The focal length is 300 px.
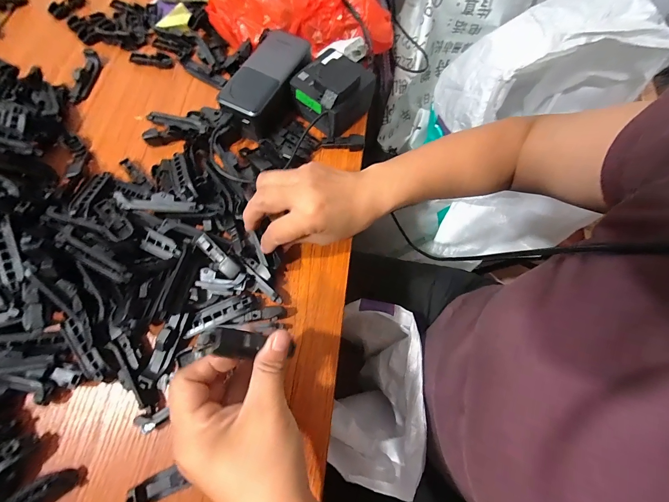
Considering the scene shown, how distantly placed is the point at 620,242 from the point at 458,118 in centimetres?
31.6

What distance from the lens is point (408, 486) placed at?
33.3 cm

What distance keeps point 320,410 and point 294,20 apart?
43.9cm

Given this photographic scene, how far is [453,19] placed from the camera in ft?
1.682

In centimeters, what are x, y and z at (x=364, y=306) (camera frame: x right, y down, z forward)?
(4.4, 8.2, 43.8)

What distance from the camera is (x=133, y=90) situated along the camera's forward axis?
0.376 meters

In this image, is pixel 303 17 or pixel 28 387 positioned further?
pixel 303 17

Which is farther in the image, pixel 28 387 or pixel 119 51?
pixel 119 51

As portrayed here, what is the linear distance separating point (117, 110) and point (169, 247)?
22.4 cm

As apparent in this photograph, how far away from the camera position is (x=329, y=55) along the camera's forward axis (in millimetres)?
354

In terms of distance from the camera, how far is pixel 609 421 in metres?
0.159

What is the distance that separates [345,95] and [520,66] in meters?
0.207

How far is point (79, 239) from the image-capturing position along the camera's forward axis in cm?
26.0

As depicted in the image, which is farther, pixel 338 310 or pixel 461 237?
pixel 461 237

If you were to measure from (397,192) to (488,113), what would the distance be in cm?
21.1

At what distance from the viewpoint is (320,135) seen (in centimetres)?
36.5

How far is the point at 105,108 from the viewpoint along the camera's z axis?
364 millimetres

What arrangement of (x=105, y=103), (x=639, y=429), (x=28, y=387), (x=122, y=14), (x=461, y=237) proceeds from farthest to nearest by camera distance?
(x=461, y=237)
(x=122, y=14)
(x=105, y=103)
(x=28, y=387)
(x=639, y=429)

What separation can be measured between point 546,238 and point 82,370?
2.241 feet

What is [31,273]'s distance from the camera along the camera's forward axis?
242 millimetres

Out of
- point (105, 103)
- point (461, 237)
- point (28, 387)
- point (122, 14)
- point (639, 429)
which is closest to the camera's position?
point (639, 429)

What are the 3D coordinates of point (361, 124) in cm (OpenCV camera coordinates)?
(3.4, -16.0, 37.7)

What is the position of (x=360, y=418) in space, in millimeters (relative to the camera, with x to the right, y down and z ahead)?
(38, 245, 436)
